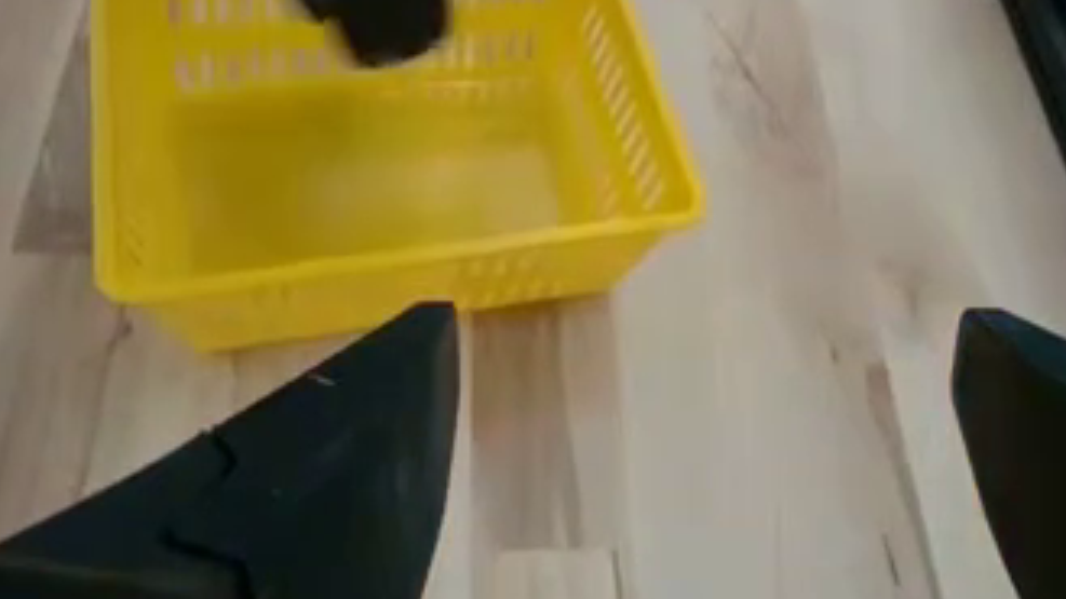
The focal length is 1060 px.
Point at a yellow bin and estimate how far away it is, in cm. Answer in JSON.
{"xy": [325, 192], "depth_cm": 33.2}
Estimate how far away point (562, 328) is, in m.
0.321
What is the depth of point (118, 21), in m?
0.296
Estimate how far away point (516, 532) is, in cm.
28.2
